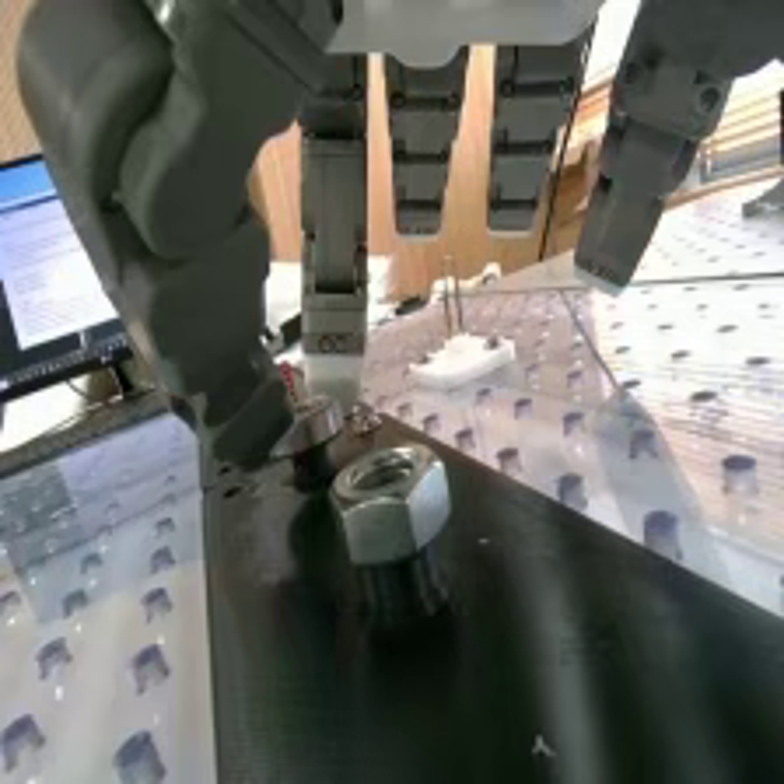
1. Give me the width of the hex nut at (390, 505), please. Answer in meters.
roughly 0.017 m
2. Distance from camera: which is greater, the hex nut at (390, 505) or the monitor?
Looks like the monitor.
